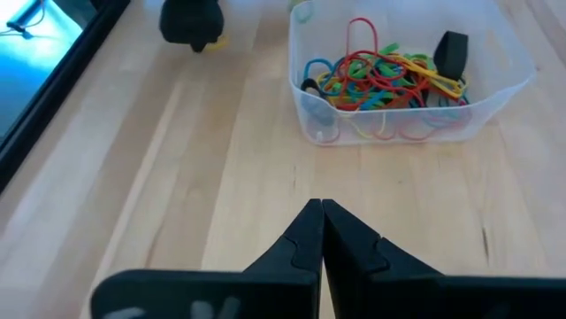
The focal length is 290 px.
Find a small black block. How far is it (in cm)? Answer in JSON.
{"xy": [451, 53], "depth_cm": 30.0}
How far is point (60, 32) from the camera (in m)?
2.14
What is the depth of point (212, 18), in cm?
33.1
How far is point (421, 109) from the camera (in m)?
0.24
